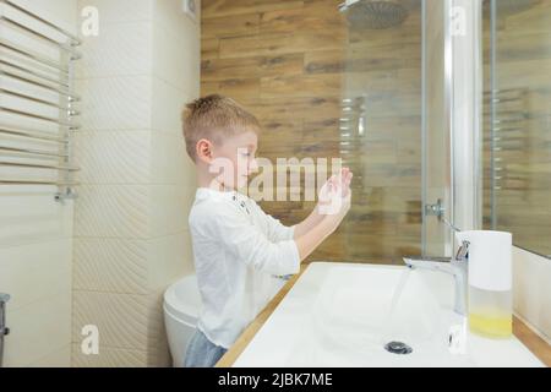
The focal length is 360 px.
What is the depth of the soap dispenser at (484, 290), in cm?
61.5
